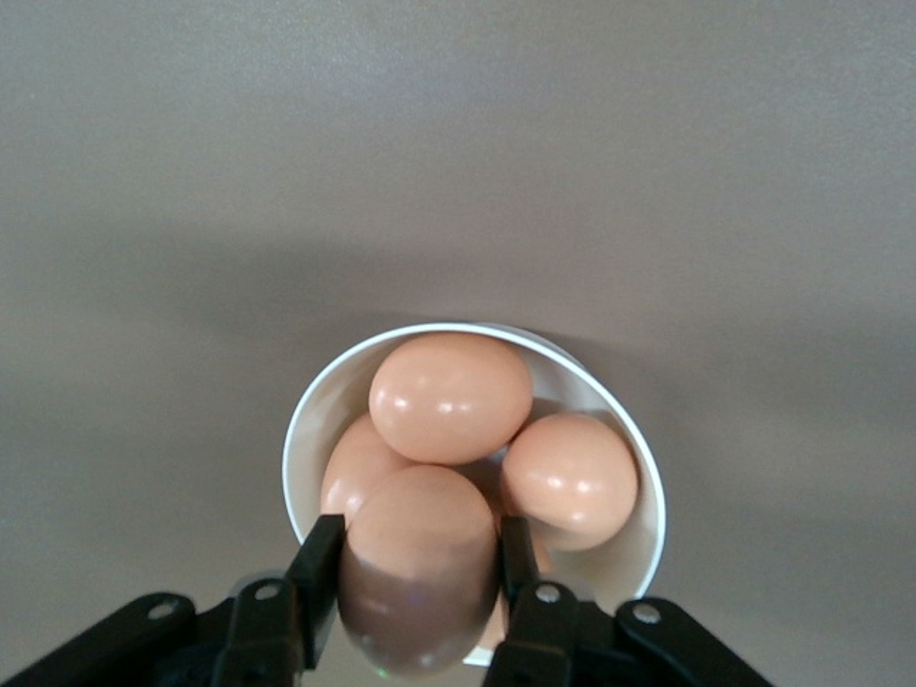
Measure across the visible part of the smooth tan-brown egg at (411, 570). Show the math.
Actual span ≈ 3.9 cm
Opposite edges: (339, 570), (495, 570)
Span in pixels = 495 - 339 = 156 px
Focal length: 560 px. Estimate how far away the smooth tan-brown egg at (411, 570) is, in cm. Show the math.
Depth = focal length × actual span / span in pixels = 560 × 3.9 / 156 = 14.0 cm
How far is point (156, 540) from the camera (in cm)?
27.1
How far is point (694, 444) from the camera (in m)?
0.19
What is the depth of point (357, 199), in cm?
19.6
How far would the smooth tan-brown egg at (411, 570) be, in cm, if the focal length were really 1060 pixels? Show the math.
Depth = focal length × actual span / span in pixels = 1060 × 3.9 / 156 = 26.5 cm
